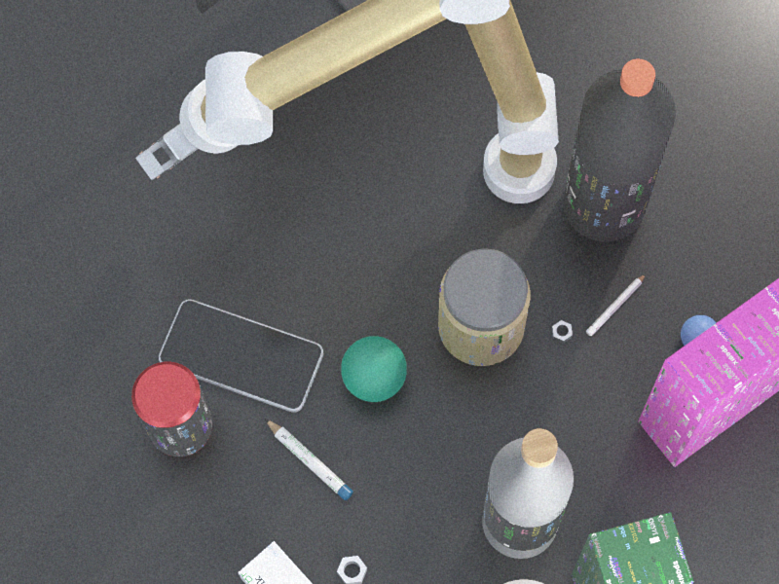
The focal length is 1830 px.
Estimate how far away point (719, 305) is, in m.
1.911
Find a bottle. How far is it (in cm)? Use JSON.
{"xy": [617, 152], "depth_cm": 171.7}
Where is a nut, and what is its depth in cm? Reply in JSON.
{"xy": [566, 327], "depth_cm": 189.8}
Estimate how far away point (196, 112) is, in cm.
168.5
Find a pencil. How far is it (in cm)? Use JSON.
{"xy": [614, 306], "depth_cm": 190.4}
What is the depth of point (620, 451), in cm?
186.1
